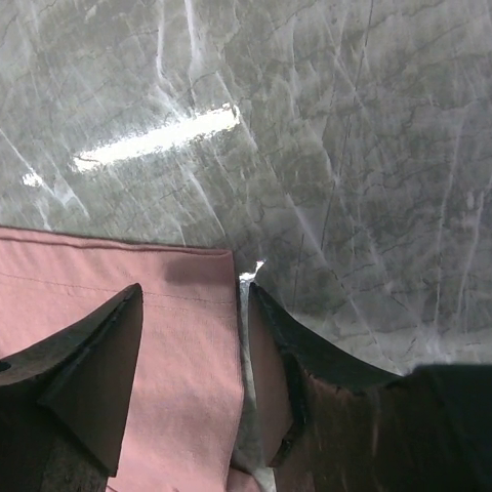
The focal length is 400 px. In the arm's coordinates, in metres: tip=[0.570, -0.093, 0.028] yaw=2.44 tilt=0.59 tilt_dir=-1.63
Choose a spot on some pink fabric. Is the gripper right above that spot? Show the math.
Pink fabric: pixel (11, 287)
Spot straight below the gripper: (201, 284)
Gap right in the image ≈ -0.103 m
Gap up in the image ≈ -0.023 m
Image right, in the arm's axes = (cos(yaw), sin(yaw)) = (cos(2.44), sin(2.44)) = (-0.764, 0.645)
Image up, in the arm's axes = (-sin(yaw), cos(yaw)) = (-0.645, -0.764)
Move = gap right * image right + gap up * image up = -0.103 * (-0.764, 0.645) + (-0.023) * (-0.645, -0.764) = (0.094, -0.049) m
Target = tip + move = (0.570, -0.093) + (0.094, -0.049) = (0.664, -0.142) m
Length of the move = sqrt(0.094^2 + (-0.049)^2) = 0.106 m
Lined up (within 0.02 m)? 0.106 >= 0.02, so no
